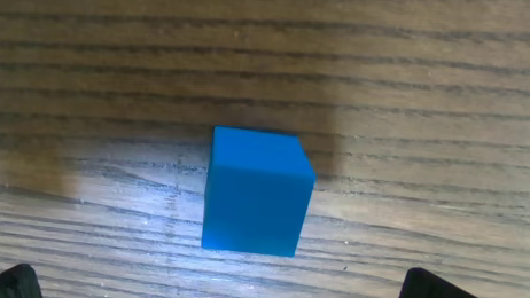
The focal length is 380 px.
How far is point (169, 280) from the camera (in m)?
0.14
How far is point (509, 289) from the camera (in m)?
0.14
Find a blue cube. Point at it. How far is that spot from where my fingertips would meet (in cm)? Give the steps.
Where the fingertips would meet: pixel (220, 285), depth ≈ 9.9 cm
Blue cube: pixel (255, 189), depth ≈ 9.5 cm
Forward = object depth - fingertip depth = 9.5 - 9.9 = -0.4 cm
Right of the fingertips ≈ 0.9 cm
Down from the fingertips ≈ -2.6 cm
Straight-line distance = sqrt(forward^2 + right^2 + down^2) = sqrt((-0.4)^2 + 0.9^2 + (-2.6)^2) = 2.8 cm
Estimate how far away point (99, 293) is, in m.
0.14
